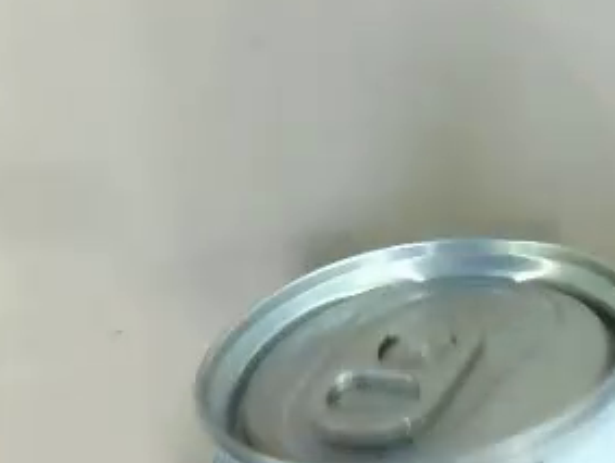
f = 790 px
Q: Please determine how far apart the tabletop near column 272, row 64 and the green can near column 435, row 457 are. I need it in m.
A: 0.082 metres
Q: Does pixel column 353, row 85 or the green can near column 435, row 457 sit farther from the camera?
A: Pixel column 353, row 85
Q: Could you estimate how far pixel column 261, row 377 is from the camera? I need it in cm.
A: 12.3 centimetres
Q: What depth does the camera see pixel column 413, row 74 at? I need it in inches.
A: 5.5 inches
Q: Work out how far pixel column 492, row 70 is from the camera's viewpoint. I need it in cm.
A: 13.7 centimetres
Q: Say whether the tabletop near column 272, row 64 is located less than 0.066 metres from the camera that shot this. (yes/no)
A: No
